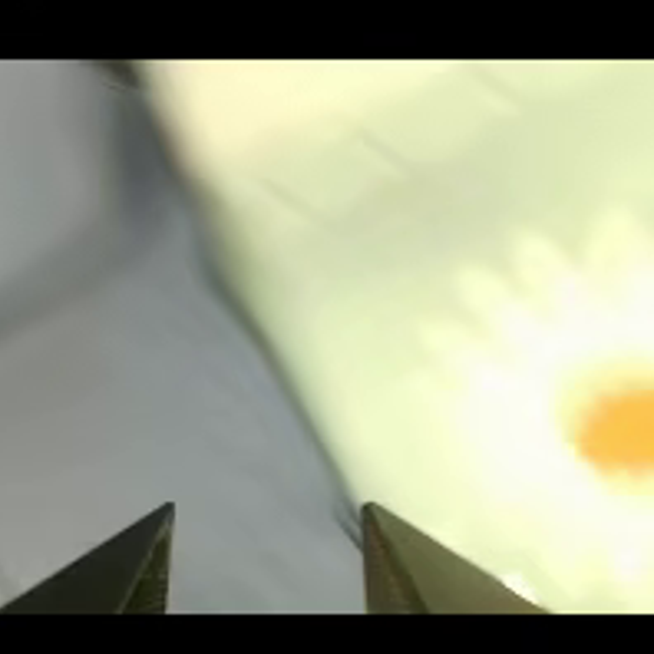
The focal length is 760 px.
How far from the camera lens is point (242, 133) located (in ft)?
0.860

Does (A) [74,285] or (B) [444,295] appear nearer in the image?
(B) [444,295]

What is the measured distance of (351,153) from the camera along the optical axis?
244 millimetres

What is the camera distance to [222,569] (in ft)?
1.171

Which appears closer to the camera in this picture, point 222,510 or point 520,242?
point 520,242

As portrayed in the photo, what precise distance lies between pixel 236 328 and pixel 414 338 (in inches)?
2.97

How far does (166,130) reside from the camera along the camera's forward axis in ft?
0.912

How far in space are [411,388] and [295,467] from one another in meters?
0.070

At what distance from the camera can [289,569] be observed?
33.2cm

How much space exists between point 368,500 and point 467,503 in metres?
0.041

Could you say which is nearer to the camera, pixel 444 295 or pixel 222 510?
pixel 444 295

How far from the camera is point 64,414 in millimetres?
376

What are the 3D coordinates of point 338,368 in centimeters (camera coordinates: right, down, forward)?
(0.4, 1.5, 27.7)

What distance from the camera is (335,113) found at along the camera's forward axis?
24.2 cm

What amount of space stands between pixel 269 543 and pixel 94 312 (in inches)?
5.15

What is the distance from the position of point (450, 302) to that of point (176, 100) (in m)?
0.120

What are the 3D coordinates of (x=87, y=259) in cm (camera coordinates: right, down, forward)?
(-10.5, -3.0, 32.8)

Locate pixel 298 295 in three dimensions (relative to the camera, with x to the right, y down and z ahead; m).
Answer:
(-0.010, -0.011, 0.274)

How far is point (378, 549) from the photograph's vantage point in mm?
175

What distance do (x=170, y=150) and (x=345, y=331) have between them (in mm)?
93

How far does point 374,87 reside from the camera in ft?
0.764
